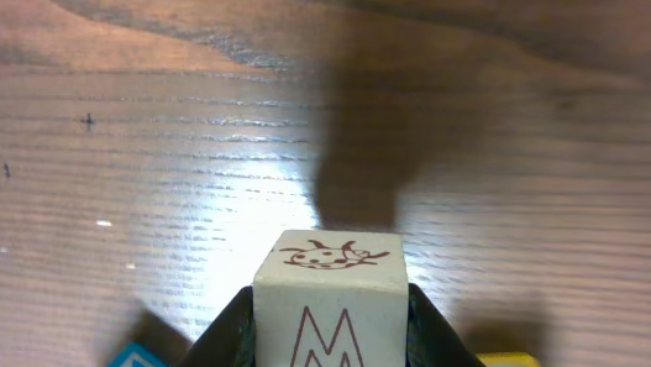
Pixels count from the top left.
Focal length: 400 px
pixel x=609, y=240 distance from pixel x=557, y=202 (cm)	2.0
pixel x=66, y=292 compared to pixel x=551, y=276, nearer	pixel x=551, y=276
distance from pixel x=66, y=292 to pixel x=512, y=103 (cm)	16.6
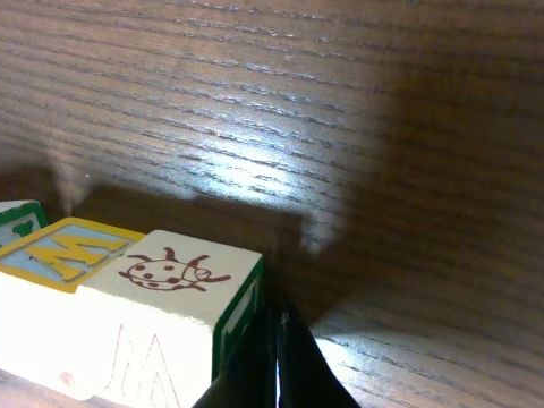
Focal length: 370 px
pixel x=184, y=296 distance from pixel x=227, y=308 (cm)	0.9
pixel x=227, y=308 compared to pixel x=47, y=152, nearer	pixel x=227, y=308
distance from pixel x=47, y=152 to pixel x=314, y=229 (cm)	7.8
